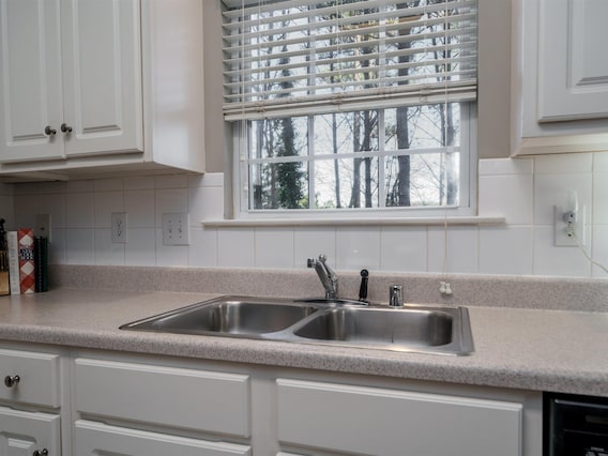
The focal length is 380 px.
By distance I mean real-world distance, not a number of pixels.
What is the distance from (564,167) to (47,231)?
6.74ft

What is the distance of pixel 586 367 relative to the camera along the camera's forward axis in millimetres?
647

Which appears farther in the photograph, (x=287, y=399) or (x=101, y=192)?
(x=101, y=192)

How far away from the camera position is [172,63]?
1312mm

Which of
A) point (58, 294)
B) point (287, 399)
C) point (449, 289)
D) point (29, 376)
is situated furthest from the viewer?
point (58, 294)

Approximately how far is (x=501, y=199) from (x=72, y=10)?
1.53 meters

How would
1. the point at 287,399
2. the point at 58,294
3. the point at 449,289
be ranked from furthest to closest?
1. the point at 58,294
2. the point at 449,289
3. the point at 287,399

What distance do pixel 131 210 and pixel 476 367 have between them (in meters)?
1.43

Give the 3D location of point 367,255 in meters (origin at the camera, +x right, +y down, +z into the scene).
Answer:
(0.22, 0.10, 1.32)

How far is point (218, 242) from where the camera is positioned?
149cm

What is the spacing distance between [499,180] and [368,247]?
0.47 meters

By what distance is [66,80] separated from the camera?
4.24 ft

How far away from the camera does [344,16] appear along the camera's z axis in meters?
1.41

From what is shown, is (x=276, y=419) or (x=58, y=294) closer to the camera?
(x=276, y=419)

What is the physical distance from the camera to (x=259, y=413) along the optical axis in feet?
2.72

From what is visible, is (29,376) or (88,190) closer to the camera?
(29,376)

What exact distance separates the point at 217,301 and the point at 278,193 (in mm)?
497

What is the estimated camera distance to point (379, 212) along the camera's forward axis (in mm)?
1402

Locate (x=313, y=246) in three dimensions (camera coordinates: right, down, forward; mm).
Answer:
(34, 68, 1381)

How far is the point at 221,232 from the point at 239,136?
41cm

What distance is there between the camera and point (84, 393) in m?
0.96

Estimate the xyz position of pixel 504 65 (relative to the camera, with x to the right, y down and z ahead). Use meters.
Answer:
(0.64, -0.52, 1.19)

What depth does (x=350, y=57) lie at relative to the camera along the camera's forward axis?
1.39 metres
